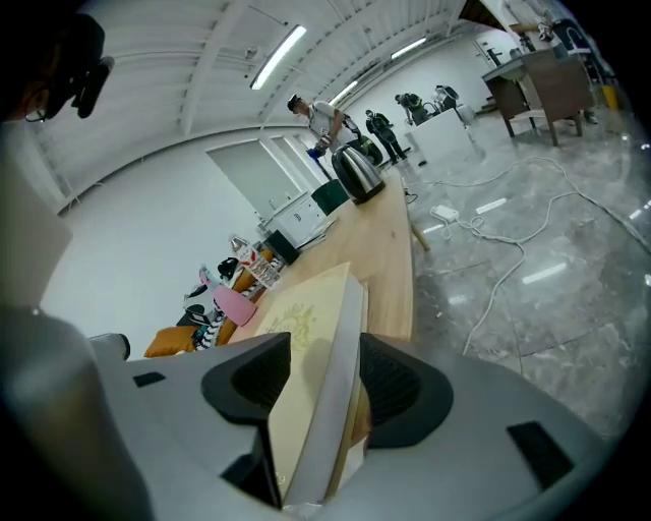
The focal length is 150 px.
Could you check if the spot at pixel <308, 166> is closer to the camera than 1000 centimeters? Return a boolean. True
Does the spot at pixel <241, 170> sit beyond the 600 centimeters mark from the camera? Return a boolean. False
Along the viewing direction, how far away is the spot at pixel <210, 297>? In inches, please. 47.5 inches
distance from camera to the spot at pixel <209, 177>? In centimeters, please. 189.2 centimeters
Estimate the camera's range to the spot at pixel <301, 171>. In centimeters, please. 381.4 centimeters
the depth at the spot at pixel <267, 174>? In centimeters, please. 287.9 centimeters
